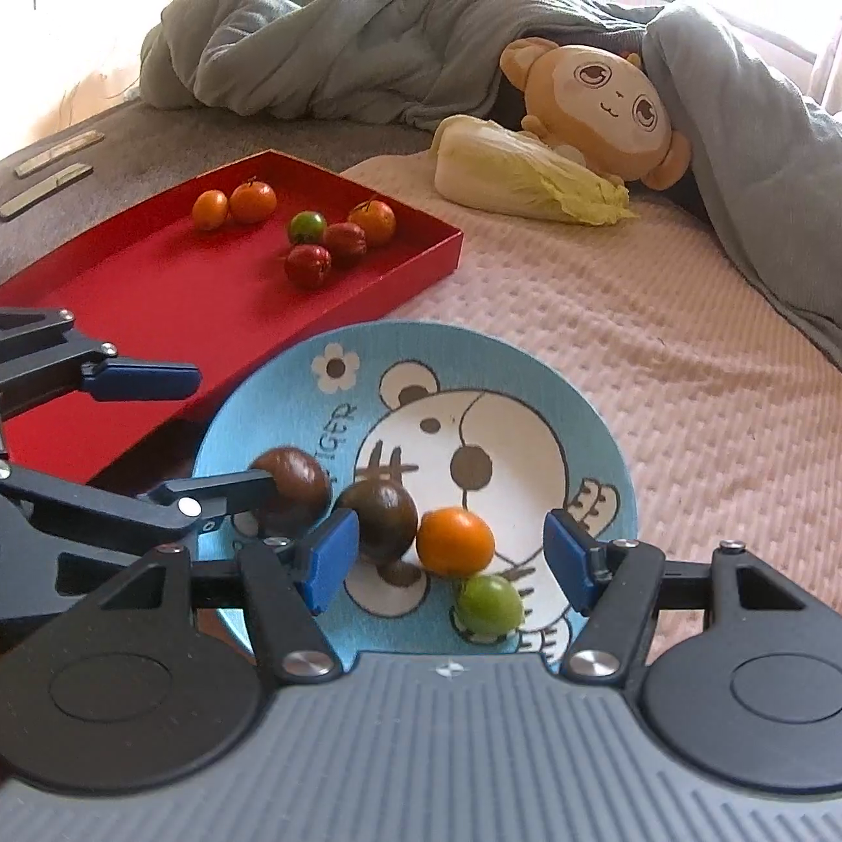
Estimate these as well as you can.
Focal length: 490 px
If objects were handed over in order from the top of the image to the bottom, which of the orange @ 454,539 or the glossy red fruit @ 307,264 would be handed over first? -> the glossy red fruit
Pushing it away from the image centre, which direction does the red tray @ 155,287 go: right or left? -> left
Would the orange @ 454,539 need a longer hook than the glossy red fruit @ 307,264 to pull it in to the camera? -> no
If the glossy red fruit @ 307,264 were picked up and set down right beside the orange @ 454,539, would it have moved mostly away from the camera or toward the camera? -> toward the camera
